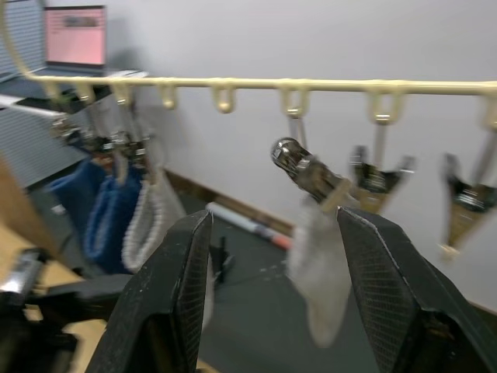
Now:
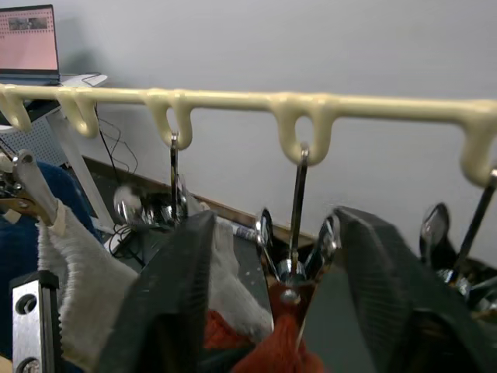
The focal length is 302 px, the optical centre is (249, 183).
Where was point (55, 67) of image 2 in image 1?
[102, 62]
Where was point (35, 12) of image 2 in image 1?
[88, 12]
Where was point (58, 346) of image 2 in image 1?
moved
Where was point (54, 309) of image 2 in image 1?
moved
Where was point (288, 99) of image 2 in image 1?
moved
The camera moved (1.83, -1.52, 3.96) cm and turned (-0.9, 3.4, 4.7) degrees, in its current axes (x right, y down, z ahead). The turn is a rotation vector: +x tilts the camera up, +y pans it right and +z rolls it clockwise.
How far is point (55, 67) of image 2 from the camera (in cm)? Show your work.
Match in image 1: (102, 62)
Lens distortion: small
With the camera's turn undone = (102, 62) rotated by (0.9, -3.4, -4.7) degrees = (68, 66)
Shift in x = 68 - 55 = 13 px
Pixels from centre = 68 - 249 = -181 px
Depth = (focal length * move right - pixels from centre * move ahead) / shift = (302 * 1.83 - (-181) * 3.96) / 13 = (552.66 - (-716.76)) / 13 = 1269.42 / 13 = 97.6 cm
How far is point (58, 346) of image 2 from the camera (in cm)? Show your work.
Match in image 1: it moved, so can't triangulate
Depth: about 12.5 cm
